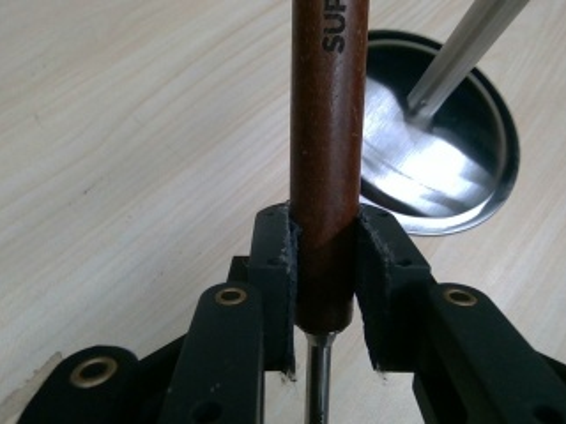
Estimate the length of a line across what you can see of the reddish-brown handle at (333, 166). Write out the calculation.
Physical size ≈ 1.5 cm
Edge pixels: (291, 166), (360, 167)
Apparent size = √((360 − 291)² + (167 − 166)²) = 69 px
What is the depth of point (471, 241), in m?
0.221
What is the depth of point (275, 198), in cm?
21.3
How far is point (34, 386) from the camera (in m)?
0.165
